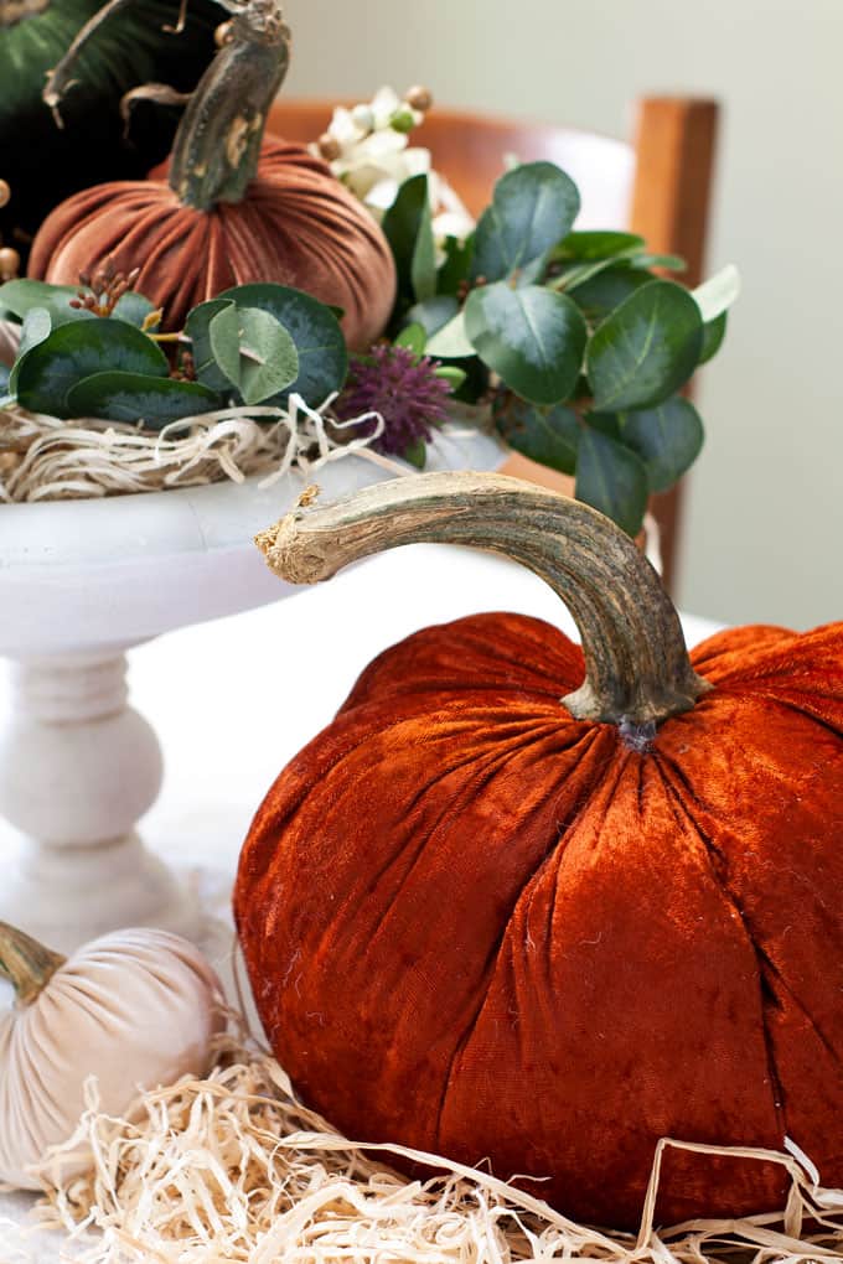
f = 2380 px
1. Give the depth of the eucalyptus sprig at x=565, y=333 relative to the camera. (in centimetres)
86.3 cm
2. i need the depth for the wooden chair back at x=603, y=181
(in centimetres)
146.9 cm
